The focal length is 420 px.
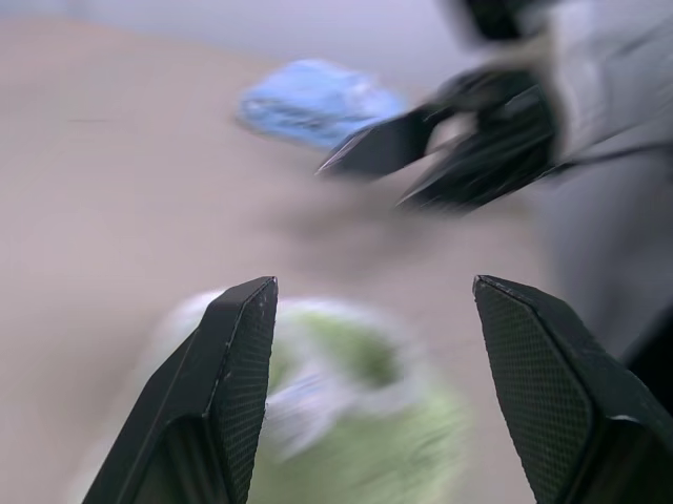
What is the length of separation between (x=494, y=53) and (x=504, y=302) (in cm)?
16.7

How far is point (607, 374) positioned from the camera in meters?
0.06

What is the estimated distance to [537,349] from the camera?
2.83 inches

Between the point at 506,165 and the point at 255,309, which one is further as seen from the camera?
the point at 506,165

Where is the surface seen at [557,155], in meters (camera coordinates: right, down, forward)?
(0.099, -0.044, 0.184)

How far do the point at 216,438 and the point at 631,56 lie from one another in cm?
27.3

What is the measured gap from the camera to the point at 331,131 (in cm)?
43.1

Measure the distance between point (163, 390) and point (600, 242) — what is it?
1.11 m

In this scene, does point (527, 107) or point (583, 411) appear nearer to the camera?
point (583, 411)

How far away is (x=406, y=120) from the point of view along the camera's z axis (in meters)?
0.23

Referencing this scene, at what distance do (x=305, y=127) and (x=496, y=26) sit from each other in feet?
0.87

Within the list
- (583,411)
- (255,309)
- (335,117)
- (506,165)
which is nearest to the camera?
(583,411)

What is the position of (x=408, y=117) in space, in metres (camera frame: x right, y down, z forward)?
(0.040, -0.076, 0.230)

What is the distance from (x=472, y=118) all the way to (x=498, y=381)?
0.508 feet

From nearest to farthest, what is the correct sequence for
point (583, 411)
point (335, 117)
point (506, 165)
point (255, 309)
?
1. point (583, 411)
2. point (255, 309)
3. point (506, 165)
4. point (335, 117)

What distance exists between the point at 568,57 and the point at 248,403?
8.36 inches

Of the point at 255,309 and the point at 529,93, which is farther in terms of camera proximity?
the point at 529,93

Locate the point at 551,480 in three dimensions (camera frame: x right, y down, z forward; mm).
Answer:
(35, 37, 67)

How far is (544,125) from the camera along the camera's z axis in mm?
190

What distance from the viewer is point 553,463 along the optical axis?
67 mm

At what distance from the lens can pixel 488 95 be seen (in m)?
0.20

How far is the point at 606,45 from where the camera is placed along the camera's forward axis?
21.5cm

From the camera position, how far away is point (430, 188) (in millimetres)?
162
